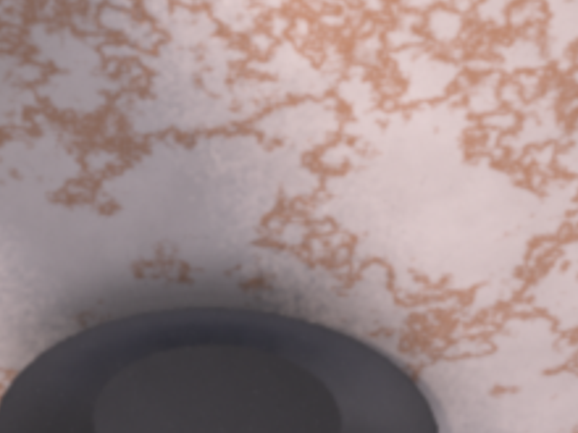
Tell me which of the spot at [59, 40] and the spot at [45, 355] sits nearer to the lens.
spot at [59, 40]

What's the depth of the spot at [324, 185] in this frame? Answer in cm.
45.7

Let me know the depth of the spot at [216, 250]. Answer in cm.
48.3

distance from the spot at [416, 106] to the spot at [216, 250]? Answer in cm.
11.8

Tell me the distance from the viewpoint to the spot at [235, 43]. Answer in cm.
40.7

